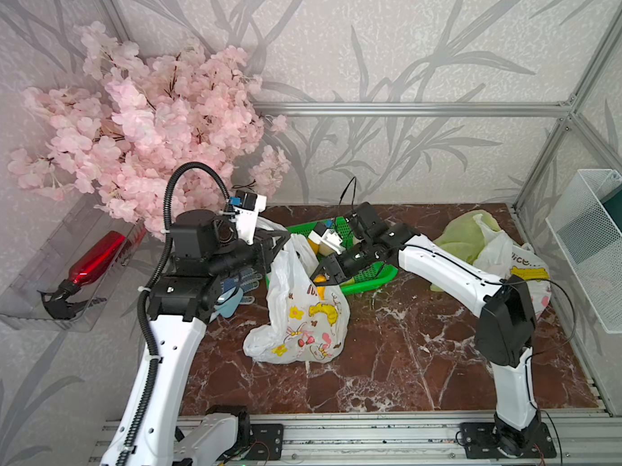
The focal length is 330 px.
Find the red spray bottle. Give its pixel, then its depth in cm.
(61, 305), 59.7 cm
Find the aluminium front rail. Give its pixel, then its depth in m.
(584, 441), 0.764 m
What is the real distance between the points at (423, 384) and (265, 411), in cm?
39.3
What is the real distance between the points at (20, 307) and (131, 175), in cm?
29.7
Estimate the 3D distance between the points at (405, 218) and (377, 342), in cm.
47.9
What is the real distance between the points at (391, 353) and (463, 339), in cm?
20.4
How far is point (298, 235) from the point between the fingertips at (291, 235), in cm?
7.2
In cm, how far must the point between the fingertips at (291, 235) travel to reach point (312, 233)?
9.4
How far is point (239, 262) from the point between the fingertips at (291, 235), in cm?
13.4
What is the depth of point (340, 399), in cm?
81.4
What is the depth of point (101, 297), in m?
0.60
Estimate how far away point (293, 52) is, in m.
0.86
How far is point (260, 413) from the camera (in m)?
0.79
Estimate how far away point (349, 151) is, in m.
1.11
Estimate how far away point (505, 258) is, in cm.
91.3
